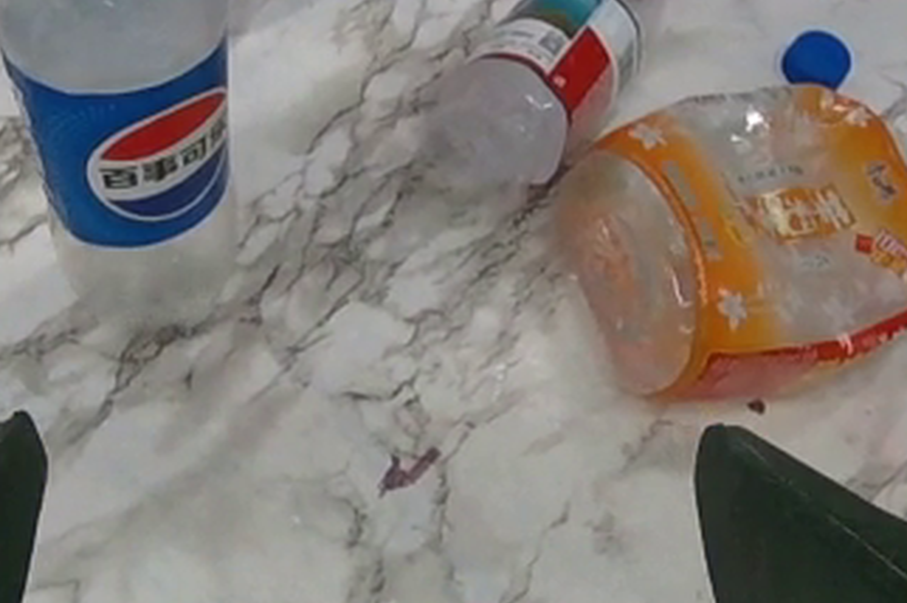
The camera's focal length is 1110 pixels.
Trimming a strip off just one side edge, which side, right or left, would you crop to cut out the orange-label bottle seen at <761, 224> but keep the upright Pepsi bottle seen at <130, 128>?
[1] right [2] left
[1] right
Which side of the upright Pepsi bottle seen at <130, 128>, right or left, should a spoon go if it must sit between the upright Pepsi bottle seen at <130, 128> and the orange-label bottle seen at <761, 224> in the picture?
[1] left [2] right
[2] right
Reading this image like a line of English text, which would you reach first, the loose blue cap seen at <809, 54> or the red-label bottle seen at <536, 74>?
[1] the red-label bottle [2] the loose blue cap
[1] the red-label bottle
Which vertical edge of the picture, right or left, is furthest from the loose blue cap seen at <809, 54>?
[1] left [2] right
[1] left
